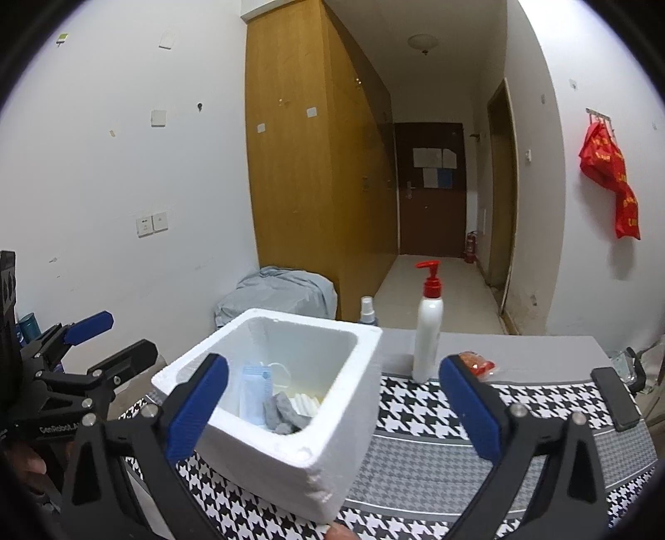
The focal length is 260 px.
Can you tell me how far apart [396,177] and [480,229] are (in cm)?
144.7

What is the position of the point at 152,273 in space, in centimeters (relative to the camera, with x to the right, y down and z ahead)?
(-84.5, -4.6, 97.4)

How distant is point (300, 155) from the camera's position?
1.357 m

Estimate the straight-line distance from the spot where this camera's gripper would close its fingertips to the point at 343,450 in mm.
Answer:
103

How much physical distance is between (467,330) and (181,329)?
196.9cm

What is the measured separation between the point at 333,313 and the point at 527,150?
5.752ft

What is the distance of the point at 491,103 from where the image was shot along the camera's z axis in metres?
1.690

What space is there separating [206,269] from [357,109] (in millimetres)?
1634

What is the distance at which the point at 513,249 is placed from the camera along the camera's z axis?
66.58 inches

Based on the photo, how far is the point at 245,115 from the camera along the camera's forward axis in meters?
1.371

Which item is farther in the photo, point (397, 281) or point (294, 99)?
point (397, 281)

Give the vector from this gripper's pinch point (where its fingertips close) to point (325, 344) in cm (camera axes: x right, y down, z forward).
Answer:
(-0.9, 3.4, 15.5)

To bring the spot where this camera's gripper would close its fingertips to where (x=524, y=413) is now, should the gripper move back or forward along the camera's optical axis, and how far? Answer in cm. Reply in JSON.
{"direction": "back", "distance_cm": 7.1}

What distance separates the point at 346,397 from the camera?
0.576 ft

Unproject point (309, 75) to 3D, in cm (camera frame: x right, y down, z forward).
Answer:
(-14.0, -123.1, 113.9)

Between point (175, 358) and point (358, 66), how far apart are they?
2605 mm

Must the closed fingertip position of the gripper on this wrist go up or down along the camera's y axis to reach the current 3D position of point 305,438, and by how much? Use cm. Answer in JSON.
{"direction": "down", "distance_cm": 6.4}

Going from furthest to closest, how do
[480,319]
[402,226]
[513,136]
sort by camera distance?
[402,226] > [480,319] > [513,136]

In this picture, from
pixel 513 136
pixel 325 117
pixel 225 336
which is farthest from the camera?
pixel 513 136

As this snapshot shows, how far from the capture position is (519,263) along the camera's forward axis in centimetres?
155.9

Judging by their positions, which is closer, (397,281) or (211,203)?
(211,203)

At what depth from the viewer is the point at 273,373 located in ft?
1.070

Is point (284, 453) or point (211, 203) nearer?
point (284, 453)

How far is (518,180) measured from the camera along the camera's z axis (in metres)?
1.452

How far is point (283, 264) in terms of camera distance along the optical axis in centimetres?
167.8

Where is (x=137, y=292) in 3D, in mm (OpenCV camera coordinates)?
(-881, 42, 900)

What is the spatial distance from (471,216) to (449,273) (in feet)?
3.528
